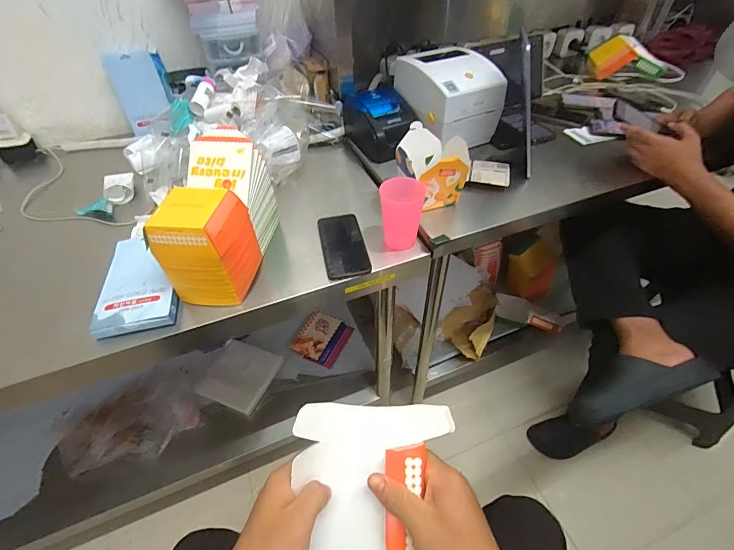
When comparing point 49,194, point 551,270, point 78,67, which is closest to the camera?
point 49,194

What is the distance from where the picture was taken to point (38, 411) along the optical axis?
106.1 cm

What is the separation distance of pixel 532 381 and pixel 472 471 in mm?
356

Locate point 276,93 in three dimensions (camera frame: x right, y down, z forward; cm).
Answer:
(-21.7, -43.8, 88.8)

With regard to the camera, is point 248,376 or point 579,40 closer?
point 248,376

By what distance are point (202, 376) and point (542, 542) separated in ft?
3.281

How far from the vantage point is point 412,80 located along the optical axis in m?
0.848

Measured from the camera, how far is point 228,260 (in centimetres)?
53.9

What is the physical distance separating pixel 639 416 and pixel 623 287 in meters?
0.517

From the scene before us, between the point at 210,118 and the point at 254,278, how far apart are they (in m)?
0.383

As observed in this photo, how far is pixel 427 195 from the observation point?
0.687 meters

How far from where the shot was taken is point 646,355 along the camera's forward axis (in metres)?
0.733

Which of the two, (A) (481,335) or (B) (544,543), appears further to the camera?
(A) (481,335)

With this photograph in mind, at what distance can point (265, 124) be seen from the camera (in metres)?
0.760

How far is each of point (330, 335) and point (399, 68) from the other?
819mm

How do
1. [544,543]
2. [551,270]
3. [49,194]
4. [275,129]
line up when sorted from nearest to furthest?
[544,543]
[275,129]
[49,194]
[551,270]

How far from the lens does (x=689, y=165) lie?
73.6 cm

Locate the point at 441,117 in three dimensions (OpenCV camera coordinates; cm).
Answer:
(15.9, -33.8, 79.1)

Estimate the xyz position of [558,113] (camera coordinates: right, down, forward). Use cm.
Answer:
(52.4, -44.3, 100.8)

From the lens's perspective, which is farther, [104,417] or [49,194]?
[104,417]

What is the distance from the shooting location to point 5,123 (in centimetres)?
92.7

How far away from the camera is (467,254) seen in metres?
1.364

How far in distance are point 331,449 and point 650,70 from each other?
1.409 m
